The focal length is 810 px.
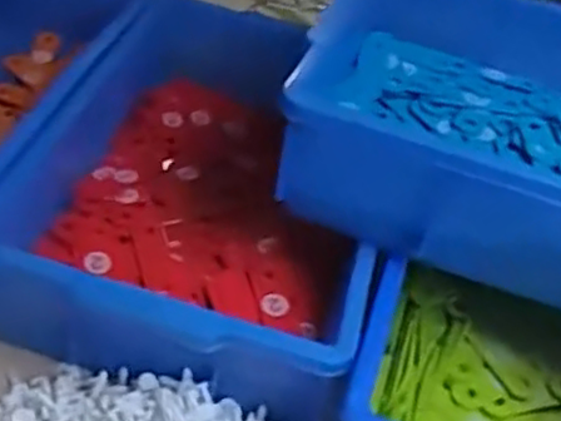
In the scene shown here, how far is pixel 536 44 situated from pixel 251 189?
26.1cm

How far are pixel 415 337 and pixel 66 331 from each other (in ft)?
0.77

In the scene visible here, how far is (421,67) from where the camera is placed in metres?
0.65

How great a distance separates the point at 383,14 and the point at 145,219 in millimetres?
247

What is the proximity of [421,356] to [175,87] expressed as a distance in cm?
35.1

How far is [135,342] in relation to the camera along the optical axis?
0.49 m

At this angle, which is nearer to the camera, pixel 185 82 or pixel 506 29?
pixel 506 29

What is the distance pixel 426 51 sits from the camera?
2.163ft

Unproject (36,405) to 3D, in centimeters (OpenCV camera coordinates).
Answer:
(-14.7, 11.8, 49.9)

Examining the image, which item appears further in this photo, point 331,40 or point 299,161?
point 331,40

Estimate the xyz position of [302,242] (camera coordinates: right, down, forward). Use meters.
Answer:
(0.017, 0.024, 0.621)

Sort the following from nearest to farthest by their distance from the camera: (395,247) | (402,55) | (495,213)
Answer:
1. (495,213)
2. (395,247)
3. (402,55)

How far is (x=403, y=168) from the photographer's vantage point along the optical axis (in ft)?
1.58

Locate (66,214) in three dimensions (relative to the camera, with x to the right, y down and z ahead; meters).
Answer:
(-0.156, 0.003, 0.598)

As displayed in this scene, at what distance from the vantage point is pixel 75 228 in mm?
593

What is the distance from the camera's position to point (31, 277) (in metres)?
0.47

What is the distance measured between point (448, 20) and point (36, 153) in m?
0.34

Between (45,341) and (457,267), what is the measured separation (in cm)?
26.9

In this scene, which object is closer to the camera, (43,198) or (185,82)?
(43,198)

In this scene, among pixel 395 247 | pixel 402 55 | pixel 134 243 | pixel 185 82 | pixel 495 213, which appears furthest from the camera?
pixel 185 82

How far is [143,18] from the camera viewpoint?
2.377 feet

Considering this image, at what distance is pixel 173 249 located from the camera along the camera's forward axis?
590 mm

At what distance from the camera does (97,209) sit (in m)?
0.62
